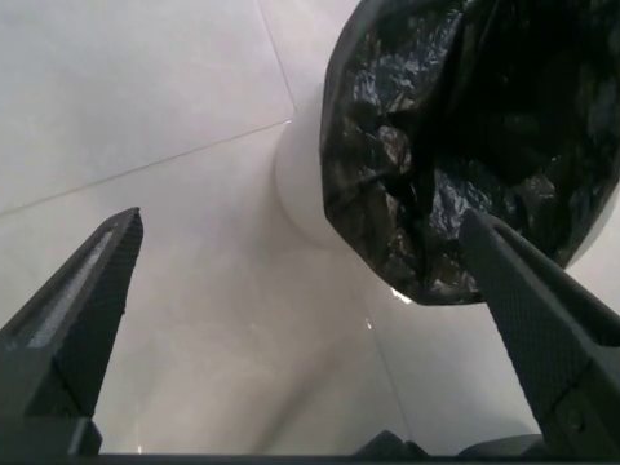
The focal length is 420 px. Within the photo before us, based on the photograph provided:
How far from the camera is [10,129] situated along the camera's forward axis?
39.6 cm

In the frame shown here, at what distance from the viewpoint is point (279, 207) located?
0.505 metres

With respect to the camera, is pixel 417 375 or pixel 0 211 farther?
pixel 417 375

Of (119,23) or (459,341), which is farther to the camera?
(459,341)

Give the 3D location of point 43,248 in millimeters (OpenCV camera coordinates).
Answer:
(-273, 17, 406)

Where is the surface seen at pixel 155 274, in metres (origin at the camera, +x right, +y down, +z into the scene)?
(-0.167, 0.045, 0.442)

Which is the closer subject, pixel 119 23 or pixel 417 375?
pixel 119 23

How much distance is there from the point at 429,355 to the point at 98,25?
1.861 ft

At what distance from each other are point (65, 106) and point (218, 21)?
198 millimetres

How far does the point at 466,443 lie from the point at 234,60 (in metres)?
0.591

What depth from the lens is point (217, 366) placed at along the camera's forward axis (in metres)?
0.460

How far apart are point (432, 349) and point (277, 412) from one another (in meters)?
0.233

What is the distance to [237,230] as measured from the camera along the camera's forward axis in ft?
1.577

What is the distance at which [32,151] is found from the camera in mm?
404

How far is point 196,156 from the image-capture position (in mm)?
466

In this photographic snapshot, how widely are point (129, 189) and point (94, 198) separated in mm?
37

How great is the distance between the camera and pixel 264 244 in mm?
497

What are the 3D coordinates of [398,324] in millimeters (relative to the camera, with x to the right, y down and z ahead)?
(118, 125, 583)

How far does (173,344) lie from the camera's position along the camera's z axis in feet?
1.456

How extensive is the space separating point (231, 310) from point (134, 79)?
276 millimetres

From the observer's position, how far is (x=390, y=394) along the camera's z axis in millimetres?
573
